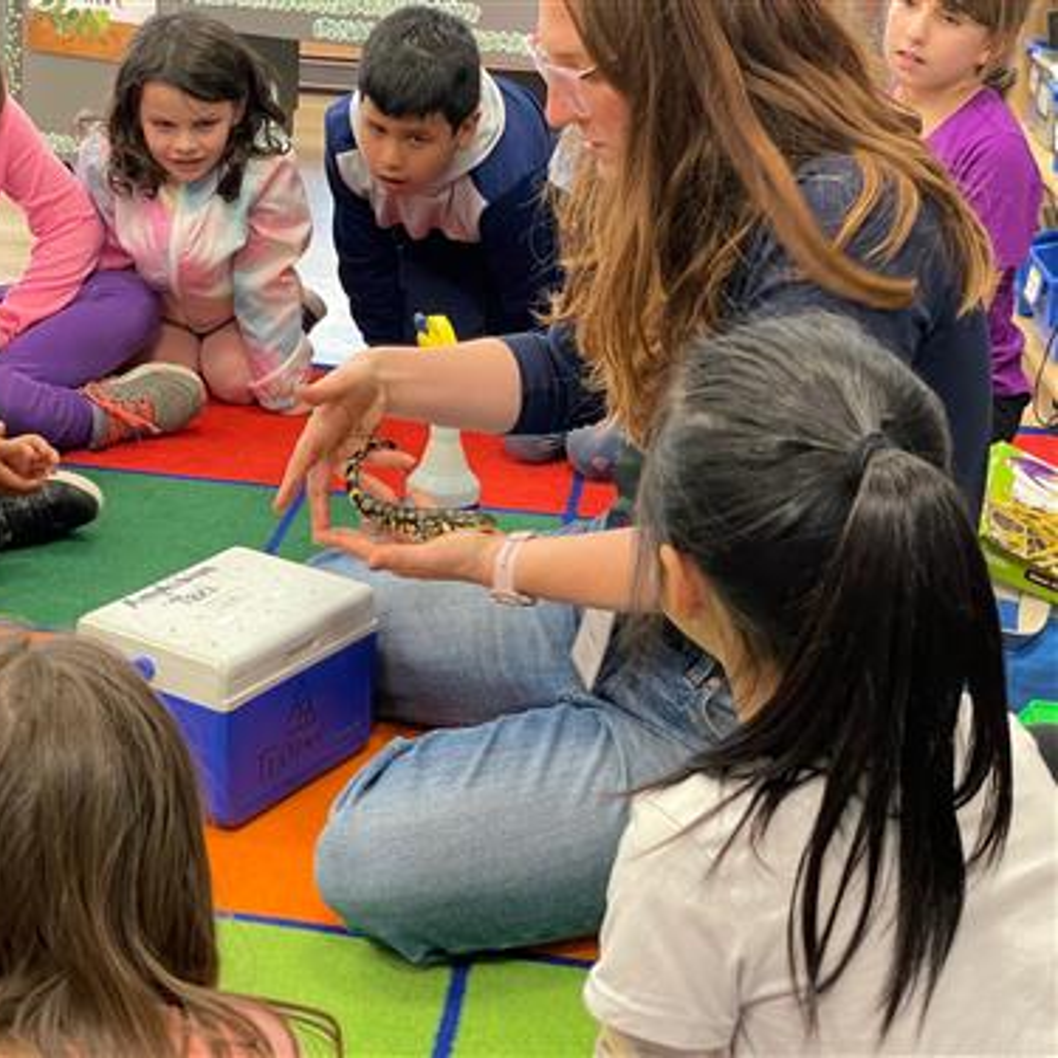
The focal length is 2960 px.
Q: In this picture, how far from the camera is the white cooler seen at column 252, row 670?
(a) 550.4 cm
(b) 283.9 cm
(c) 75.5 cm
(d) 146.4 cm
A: b
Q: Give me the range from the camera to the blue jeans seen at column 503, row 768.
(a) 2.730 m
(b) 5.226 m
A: a
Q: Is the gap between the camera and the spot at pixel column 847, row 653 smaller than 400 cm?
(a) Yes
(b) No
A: a
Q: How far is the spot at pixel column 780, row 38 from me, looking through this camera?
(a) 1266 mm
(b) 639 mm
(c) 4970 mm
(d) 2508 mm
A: d
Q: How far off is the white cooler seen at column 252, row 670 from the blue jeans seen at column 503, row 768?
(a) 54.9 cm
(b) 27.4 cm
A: b
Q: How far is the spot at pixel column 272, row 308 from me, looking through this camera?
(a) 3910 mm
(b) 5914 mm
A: a
